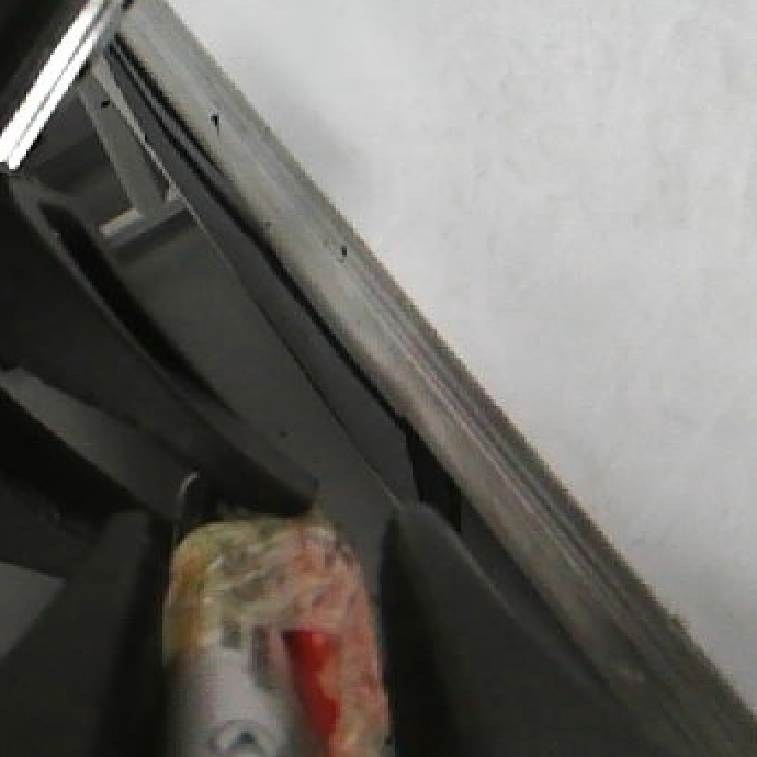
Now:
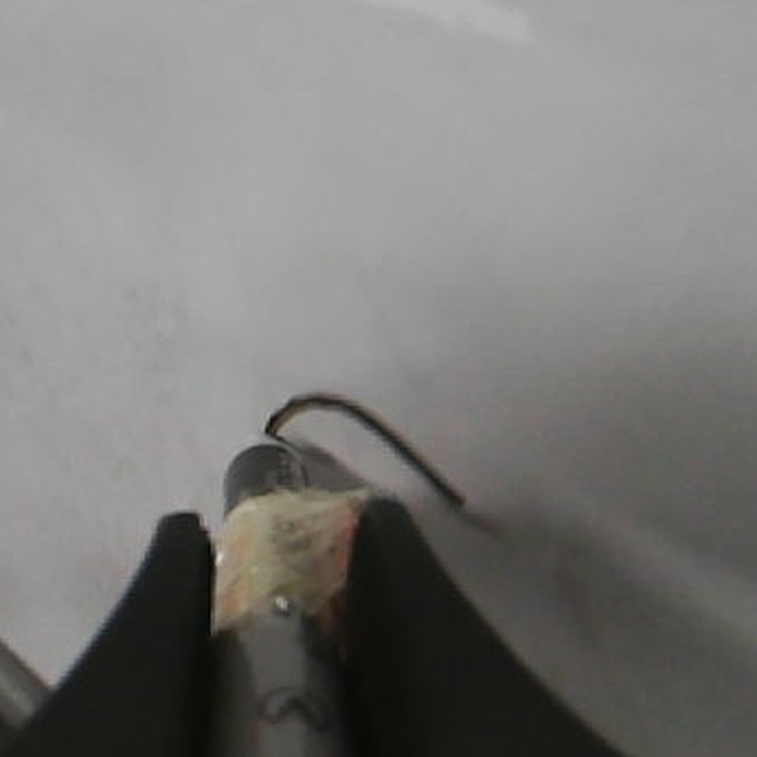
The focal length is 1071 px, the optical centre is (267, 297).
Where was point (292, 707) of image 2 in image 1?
on the gripper
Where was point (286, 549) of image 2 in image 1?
moved
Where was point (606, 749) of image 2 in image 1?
on the gripper
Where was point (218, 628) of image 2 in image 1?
on the gripper
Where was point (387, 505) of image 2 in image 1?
on the gripper
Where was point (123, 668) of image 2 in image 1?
on the gripper
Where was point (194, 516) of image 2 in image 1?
on the gripper
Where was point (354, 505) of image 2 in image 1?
on the gripper
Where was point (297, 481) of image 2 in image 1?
on the gripper
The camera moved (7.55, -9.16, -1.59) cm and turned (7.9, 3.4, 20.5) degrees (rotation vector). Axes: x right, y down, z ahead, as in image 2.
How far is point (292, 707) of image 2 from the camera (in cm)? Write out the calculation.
In image 1: it moves with the camera, so can't triangulate
Estimated depth ≈ 8.2 cm
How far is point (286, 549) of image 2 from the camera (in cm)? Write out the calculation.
In image 1: it moved, so can't triangulate
Estimated depth ≈ 10.1 cm
